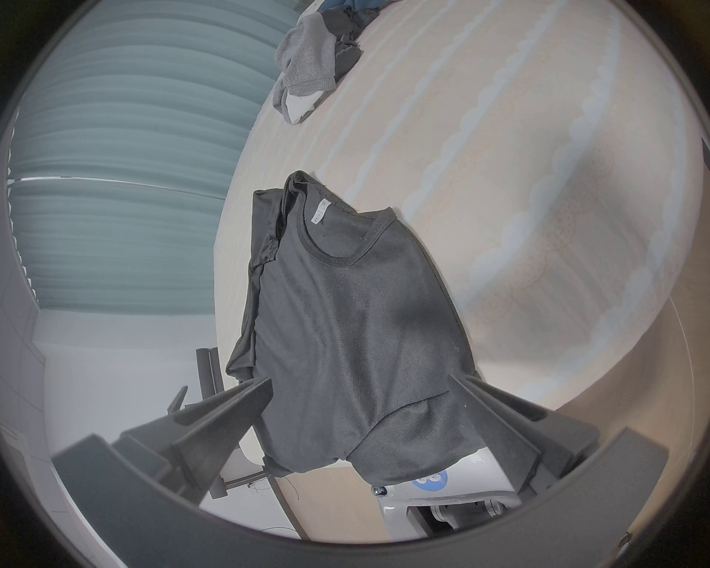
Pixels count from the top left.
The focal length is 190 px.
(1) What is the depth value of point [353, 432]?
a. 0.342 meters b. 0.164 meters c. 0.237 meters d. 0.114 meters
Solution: b
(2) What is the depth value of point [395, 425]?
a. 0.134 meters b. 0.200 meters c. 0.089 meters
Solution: a
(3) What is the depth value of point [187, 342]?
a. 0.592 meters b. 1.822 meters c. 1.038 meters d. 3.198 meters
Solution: b
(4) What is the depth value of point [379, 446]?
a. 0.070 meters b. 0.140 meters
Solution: b
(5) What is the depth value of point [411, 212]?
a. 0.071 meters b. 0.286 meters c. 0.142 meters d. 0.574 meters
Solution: c
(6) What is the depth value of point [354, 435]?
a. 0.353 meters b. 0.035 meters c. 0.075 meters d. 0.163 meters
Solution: d
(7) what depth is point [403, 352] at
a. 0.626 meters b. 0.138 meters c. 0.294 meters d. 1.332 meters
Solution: b
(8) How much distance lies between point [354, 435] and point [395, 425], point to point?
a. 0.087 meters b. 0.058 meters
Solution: b
